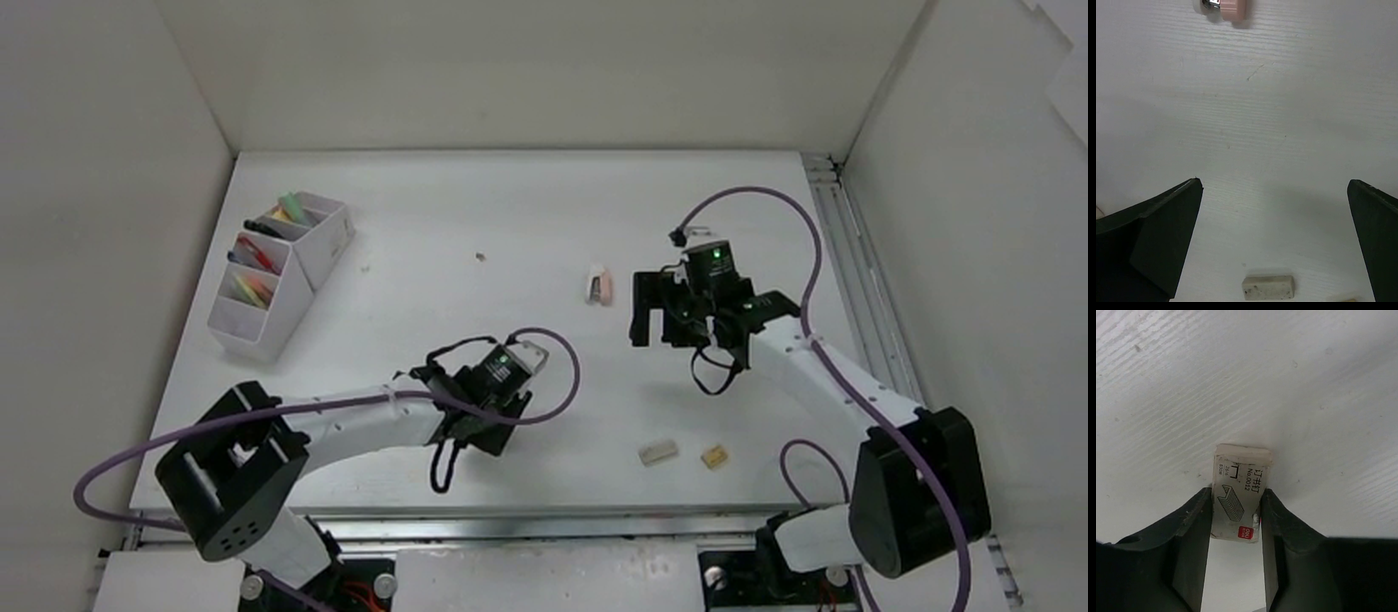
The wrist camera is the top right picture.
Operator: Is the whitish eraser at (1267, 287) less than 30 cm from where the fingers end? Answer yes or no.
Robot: yes
